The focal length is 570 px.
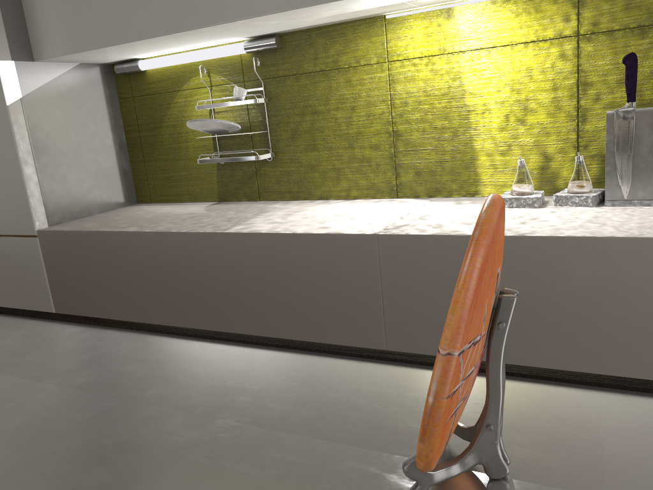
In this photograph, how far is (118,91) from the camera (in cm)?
219

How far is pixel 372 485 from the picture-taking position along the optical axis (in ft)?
1.28

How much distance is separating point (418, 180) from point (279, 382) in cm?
127

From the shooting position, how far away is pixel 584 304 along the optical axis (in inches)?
45.7

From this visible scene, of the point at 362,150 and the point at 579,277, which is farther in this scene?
the point at 362,150

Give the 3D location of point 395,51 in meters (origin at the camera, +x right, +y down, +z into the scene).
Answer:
(0.20, -0.57, 1.67)

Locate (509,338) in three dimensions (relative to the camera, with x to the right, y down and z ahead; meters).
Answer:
(0.41, 0.21, 1.25)

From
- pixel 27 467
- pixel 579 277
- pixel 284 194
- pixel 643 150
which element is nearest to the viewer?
pixel 27 467

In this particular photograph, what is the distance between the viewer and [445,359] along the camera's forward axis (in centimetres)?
29

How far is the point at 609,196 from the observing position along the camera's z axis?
1.37 meters

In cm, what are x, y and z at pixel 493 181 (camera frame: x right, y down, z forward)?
(48, -18, 164)

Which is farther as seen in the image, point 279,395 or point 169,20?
point 169,20

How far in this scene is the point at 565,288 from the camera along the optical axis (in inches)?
46.0

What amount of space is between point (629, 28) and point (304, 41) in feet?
3.00

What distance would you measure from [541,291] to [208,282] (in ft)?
2.94

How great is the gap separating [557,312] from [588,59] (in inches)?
27.4

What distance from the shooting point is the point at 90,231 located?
178cm

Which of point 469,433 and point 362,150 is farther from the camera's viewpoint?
point 362,150

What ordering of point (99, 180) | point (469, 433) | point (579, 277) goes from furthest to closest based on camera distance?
1. point (99, 180)
2. point (579, 277)
3. point (469, 433)

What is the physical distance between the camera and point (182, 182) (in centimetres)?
216

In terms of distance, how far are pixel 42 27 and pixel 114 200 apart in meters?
0.65

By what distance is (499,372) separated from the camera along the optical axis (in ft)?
1.18

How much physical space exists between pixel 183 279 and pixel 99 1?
0.87m
